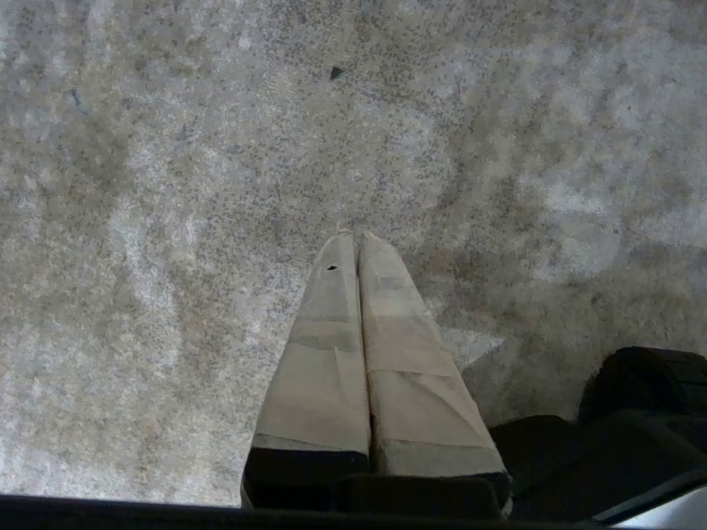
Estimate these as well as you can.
What distance is the spot at pixel x=145, y=396 from the camera at in inches? Just the number.
20

the camera and the spot at pixel x=12, y=350 more than 9 in apart?
yep

the depth at the spot at pixel x=3, y=354 in inches? Just the number.
19

Determine the distance from the spot at pixel x=145, y=396 to the spot at pixel x=70, y=334. (Unit: inches) Just the number.
4

